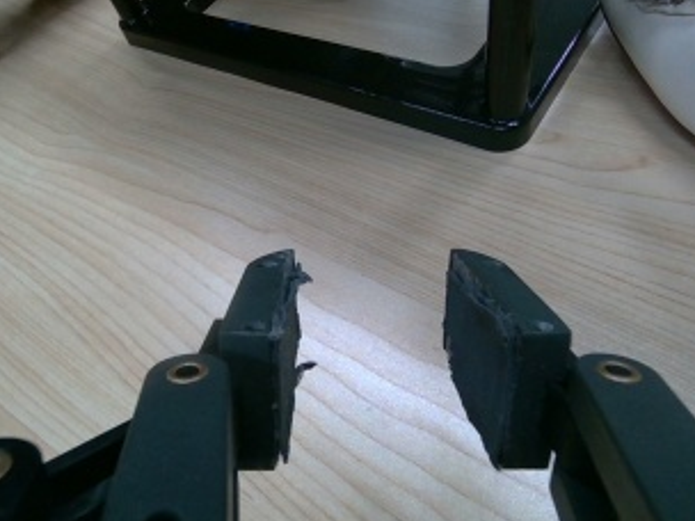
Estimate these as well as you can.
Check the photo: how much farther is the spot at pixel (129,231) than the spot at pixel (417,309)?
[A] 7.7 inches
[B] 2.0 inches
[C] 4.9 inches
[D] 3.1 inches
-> [B]
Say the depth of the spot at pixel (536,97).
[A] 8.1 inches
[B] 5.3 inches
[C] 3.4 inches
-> [A]
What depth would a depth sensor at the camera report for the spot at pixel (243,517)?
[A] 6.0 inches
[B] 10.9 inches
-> [A]
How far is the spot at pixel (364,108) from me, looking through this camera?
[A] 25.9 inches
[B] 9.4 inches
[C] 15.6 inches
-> [B]
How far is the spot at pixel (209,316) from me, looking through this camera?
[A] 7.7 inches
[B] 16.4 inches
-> [A]
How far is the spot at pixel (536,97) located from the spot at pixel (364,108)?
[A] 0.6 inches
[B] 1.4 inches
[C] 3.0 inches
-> [C]
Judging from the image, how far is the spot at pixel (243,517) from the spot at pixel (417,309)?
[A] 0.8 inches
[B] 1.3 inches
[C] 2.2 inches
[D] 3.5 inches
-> [D]
